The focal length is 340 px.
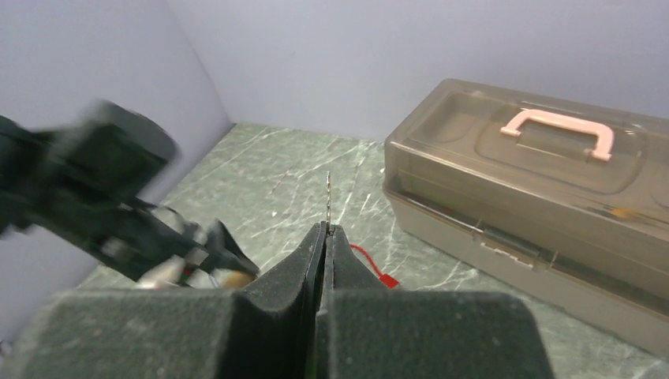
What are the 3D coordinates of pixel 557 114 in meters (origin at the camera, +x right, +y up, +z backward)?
(0.286, 0.096, -0.447)

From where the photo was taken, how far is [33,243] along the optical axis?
2.192ft

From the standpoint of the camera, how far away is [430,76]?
2.113 feet

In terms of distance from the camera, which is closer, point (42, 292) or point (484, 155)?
point (484, 155)

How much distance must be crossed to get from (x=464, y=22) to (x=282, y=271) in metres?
0.580

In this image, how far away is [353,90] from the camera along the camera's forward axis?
75.4 centimetres

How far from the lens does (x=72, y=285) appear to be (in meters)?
0.742

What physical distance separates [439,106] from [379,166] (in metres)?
0.264

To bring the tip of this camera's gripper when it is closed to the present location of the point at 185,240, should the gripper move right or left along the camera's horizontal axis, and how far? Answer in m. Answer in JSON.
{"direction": "left", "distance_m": 0.133}

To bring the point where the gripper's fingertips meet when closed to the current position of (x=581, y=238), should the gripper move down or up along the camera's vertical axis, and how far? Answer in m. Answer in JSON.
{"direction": "down", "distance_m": 0.039}

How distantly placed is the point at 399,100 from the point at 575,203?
16.61 inches

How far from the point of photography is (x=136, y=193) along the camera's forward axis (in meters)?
0.280

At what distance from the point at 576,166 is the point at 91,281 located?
0.897 meters

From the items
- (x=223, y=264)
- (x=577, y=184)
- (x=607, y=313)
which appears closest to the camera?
(x=223, y=264)

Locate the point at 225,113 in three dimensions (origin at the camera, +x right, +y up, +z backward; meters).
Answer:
(-0.349, 0.225, -1.032)

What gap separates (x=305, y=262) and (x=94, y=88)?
82.7cm

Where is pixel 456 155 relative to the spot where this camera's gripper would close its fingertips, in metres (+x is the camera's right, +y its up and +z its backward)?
(0.158, 0.062, -0.302)

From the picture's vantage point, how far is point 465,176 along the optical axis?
441mm

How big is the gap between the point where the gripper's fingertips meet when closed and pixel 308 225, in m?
0.551

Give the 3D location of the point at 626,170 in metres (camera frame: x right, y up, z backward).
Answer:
(0.317, 0.020, -0.375)

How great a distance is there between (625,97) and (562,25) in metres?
0.150

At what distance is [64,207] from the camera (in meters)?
0.266

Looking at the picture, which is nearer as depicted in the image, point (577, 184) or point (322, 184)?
point (577, 184)

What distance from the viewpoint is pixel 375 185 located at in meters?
0.728

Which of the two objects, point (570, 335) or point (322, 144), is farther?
point (322, 144)

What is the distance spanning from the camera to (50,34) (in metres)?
0.629

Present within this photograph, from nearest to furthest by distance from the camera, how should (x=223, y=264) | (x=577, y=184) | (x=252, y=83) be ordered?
1. (x=223, y=264)
2. (x=577, y=184)
3. (x=252, y=83)
